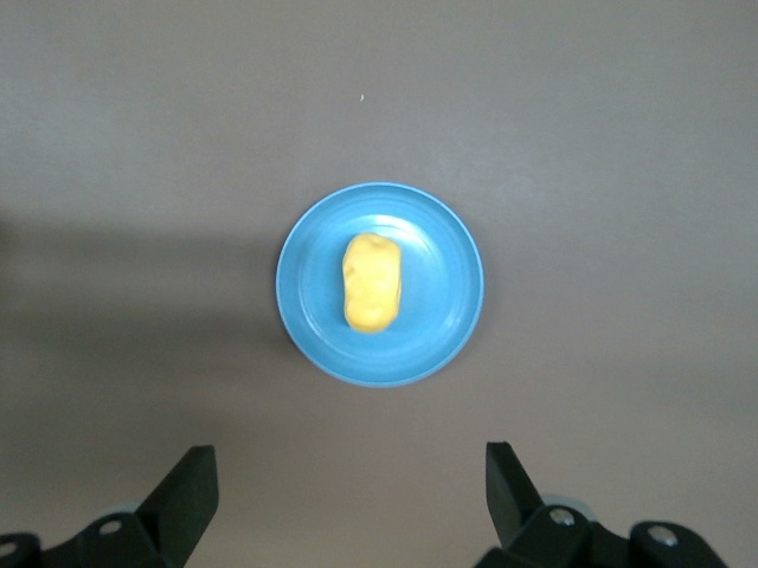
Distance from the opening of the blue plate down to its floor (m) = 0.015
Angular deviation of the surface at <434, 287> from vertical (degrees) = 85
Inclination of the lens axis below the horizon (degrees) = 81
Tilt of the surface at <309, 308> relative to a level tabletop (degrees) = 18
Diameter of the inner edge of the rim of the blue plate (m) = 0.186
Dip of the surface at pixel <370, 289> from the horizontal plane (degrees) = 3
